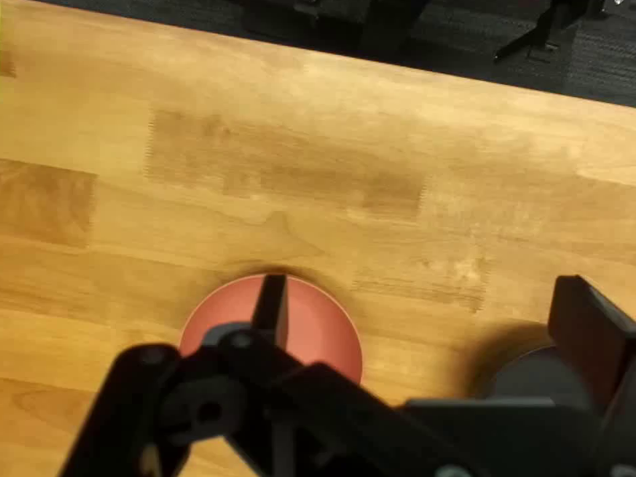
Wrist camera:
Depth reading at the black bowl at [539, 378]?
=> 0.508 m.
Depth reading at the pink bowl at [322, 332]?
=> 0.505 m.
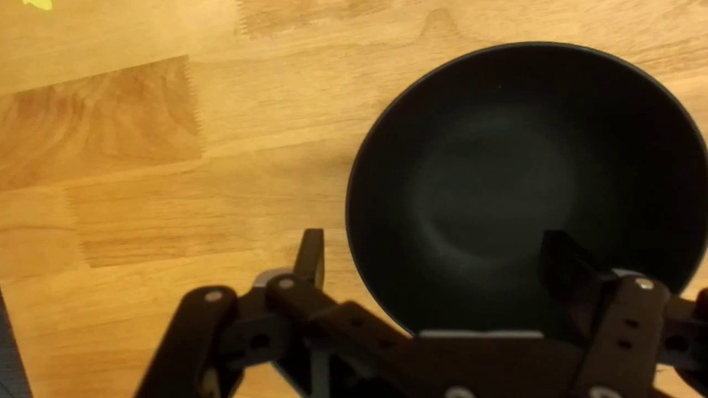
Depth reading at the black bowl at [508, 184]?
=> 0.273 m.
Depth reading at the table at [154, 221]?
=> 0.331 m.
